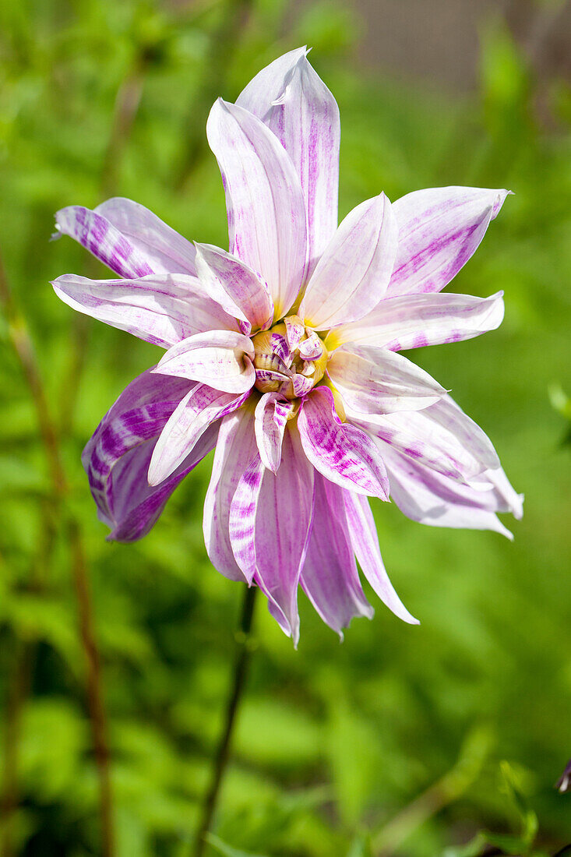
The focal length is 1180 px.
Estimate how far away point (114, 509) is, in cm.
30.6
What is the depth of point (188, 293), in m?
0.291
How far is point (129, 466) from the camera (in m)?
0.307
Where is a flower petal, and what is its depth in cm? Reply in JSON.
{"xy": [303, 135], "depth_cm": 30.1}
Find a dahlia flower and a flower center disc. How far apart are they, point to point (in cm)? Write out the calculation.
Dahlia flower: at (292, 357), depth ≈ 30.2 cm
Flower center disc: at (288, 358), depth ≈ 30.1 cm
Gap in the image plane ≈ 0.1 cm
Depth gap = 30.2 − 30.1 = 0.1 cm
Total distance = √(gap in the image plane² + depth gap²) = √(0.1² + 0.1²) = 0.1 cm
